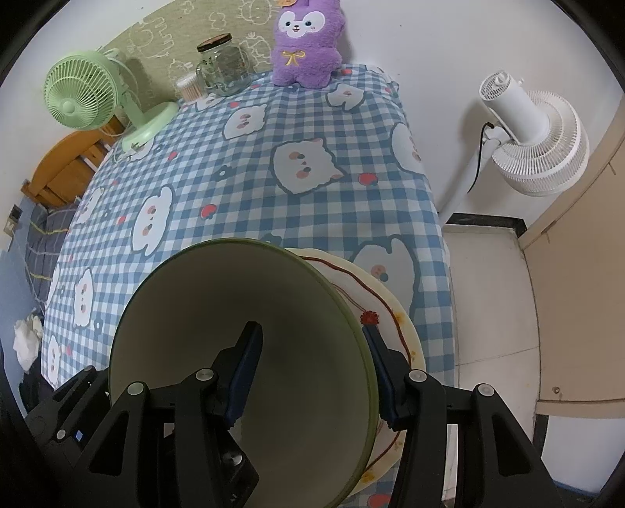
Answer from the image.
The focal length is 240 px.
[request] Tell me how far into the scene pixel x=265, y=316 sits, measured from the camera.
[reply] It's about 119 millimeters away.
[request] Tell me the distance from the viewpoint to pixel x=152, y=302.
[reply] Looks like 105 millimeters.
[request] Estimate how far from the lens pixel x=454, y=380 is.
[reply] About 169 millimeters from the camera.
[request] Quick one: pixel x=240, y=443 or pixel x=413, y=249, which is farther out from the camera?
[reply] Pixel x=413, y=249 sits farther back.
[request] Need depth of pixel x=371, y=134 from the camera.
[reply] 286 millimeters from the camera.
[request] Estimate the distance between the camera and pixel x=138, y=188.
[reply] Looks like 324 millimeters.
[request] Distance from pixel x=152, y=302 to pixel x=138, y=188?
[reply] approx 348 millimeters
[request] what is distance between pixel x=413, y=249 and pixel x=454, y=380
[reply] Straight line: 131 millimeters.
